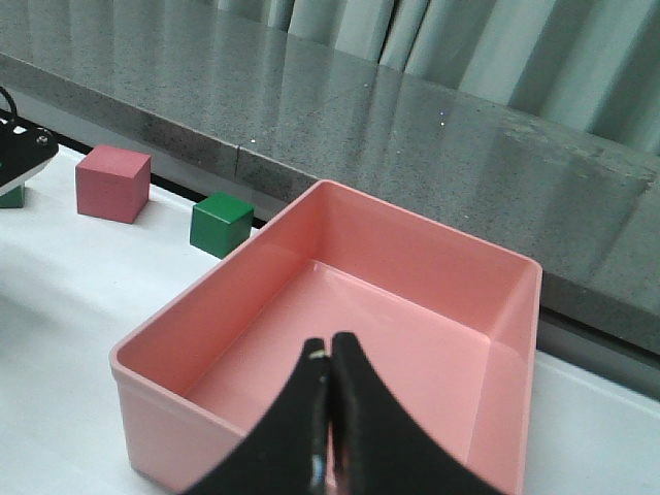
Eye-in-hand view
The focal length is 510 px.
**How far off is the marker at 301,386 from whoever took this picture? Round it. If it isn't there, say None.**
None

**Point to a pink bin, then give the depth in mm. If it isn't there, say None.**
330,187, 534 millimeters

